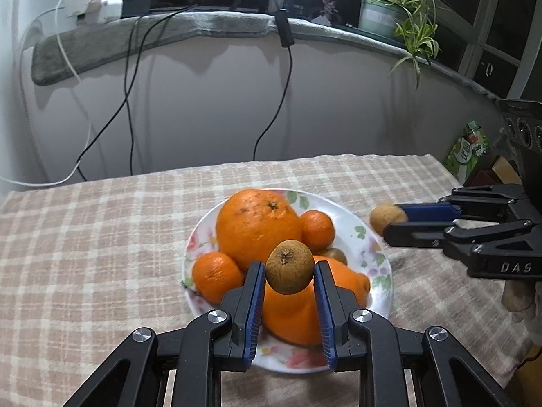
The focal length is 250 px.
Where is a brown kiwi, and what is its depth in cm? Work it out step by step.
Position in the image: (289, 266)
Endpoints: (276, 292), (303, 244)
Size in pixels = √((303 − 276)² + (292 − 244)²) = 55 px
Actual size ≈ 2.7 cm
Distance = focal length × actual size ÷ size in pixels = 250 × 2.7 ÷ 55 = 12.3 cm
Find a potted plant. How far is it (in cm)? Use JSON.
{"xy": [397, 10], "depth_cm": 40.4}
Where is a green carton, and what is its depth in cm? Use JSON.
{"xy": [468, 149], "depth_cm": 70.1}
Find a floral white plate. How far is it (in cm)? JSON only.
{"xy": [360, 233], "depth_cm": 24.5}
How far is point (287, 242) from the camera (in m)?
0.126
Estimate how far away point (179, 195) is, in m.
0.275
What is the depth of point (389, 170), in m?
0.408
